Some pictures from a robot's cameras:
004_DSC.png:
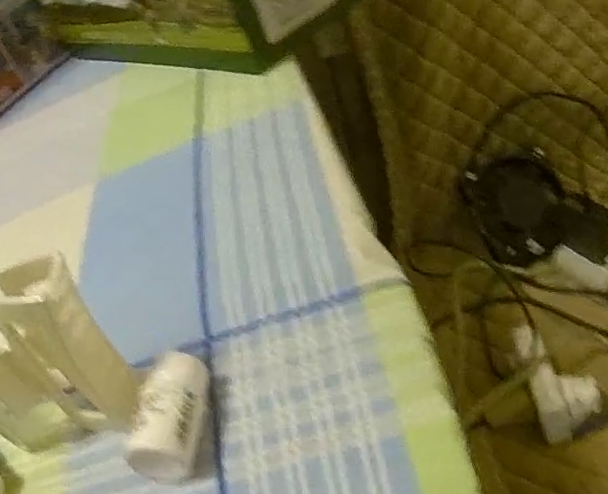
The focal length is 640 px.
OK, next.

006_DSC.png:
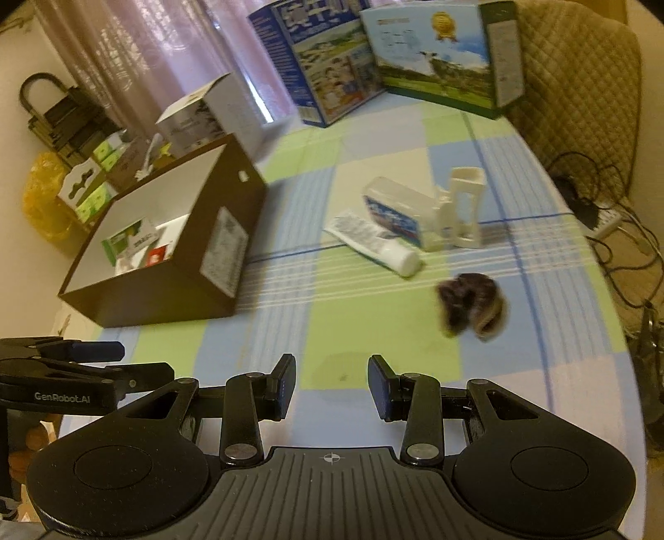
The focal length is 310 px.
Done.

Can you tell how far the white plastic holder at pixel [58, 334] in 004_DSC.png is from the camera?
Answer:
234 mm
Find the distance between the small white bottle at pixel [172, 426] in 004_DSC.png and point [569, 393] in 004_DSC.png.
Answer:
408 mm
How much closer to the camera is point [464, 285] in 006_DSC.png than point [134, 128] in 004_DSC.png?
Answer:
219 mm
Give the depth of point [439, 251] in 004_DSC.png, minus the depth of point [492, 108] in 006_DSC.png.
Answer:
328 mm
